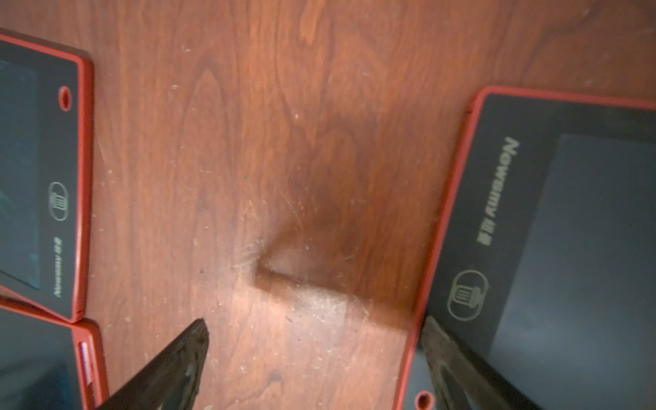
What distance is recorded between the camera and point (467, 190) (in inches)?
3.48

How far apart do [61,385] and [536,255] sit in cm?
27.5

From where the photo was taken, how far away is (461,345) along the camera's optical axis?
0.077m

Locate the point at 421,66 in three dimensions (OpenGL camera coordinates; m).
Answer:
(0.038, 0.047, -0.085)

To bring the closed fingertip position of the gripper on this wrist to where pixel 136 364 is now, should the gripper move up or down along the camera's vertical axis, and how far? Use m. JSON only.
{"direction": "down", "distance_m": 0.039}

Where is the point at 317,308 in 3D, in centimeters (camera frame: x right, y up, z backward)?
(-0.1, -4.7, -10.9)

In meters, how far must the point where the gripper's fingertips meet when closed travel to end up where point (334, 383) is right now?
0.038

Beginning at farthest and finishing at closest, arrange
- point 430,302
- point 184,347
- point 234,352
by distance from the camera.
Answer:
point 234,352 > point 430,302 > point 184,347

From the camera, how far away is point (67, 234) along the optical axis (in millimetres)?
127

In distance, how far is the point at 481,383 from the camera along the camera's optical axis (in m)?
0.065

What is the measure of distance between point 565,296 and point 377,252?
0.236 feet

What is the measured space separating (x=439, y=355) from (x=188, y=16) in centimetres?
16.2

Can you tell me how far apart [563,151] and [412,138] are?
0.051 m

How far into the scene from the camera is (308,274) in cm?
10.6

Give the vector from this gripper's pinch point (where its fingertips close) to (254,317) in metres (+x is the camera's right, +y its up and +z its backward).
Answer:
(-0.033, -0.003, -0.020)

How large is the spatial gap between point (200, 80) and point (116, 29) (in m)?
0.046

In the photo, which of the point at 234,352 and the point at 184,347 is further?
the point at 234,352

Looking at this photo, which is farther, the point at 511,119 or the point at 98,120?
the point at 98,120

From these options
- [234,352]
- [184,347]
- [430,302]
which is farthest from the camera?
[234,352]

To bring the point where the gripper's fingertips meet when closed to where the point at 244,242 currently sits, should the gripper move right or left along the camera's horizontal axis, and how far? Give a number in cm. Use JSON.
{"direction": "left", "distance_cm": 3.6}

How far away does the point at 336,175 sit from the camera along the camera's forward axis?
0.318ft

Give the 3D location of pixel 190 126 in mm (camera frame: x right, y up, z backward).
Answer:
(-59, 32, -105)

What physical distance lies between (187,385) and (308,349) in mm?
54

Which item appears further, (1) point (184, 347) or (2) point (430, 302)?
(2) point (430, 302)

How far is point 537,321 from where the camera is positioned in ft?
0.301

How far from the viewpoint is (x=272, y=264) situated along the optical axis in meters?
0.109

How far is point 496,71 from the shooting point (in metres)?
0.081
